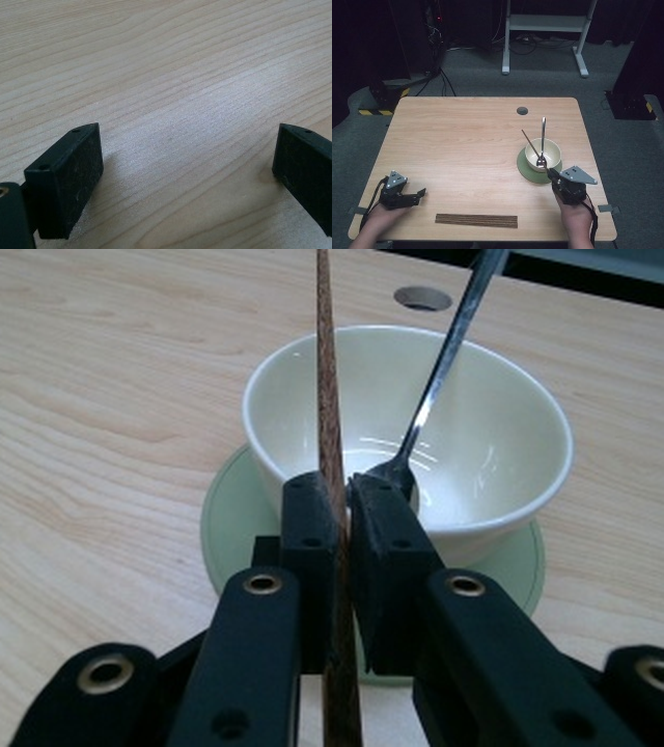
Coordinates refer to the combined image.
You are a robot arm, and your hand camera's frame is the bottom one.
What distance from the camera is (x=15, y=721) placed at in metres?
0.152

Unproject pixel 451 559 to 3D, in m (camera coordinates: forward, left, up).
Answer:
(0.150, -0.038, -0.019)

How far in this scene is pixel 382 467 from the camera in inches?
8.15

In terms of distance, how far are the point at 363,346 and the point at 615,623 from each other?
0.162m

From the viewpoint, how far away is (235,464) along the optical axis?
242mm

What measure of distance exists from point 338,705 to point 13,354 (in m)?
0.343

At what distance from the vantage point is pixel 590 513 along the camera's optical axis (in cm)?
24.3

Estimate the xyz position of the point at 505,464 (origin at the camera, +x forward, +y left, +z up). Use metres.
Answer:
(0.205, -0.074, 0.014)

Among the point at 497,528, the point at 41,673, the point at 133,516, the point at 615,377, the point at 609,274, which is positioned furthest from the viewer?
the point at 609,274

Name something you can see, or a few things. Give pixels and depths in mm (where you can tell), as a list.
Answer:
- silver metal fork (450, 361): 210 mm
- slender dark-brown wooden chopstick (333, 403)

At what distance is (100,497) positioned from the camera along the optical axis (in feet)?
0.735

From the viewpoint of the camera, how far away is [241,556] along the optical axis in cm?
20.3

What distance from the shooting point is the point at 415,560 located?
0.076 m

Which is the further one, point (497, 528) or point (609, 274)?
point (609, 274)

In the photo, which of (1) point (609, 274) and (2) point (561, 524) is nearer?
(2) point (561, 524)

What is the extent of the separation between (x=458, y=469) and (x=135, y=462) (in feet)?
0.549

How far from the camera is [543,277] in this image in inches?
69.35

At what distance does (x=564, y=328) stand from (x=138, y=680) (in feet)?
1.365
